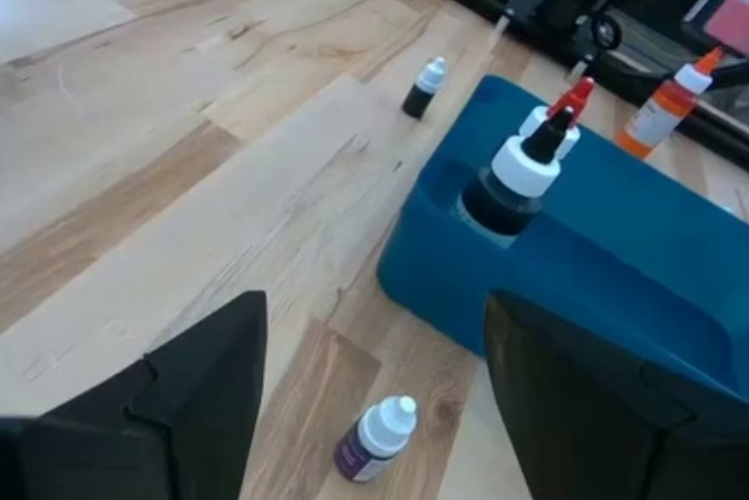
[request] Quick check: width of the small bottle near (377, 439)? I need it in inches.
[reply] Roughly 0.7 inches.
